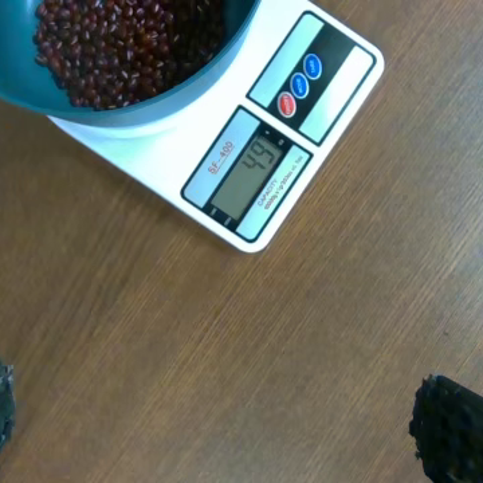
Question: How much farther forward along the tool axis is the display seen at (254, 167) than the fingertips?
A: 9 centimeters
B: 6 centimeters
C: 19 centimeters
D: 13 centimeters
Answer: C

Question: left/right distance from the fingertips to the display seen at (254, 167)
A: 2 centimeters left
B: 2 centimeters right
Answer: B

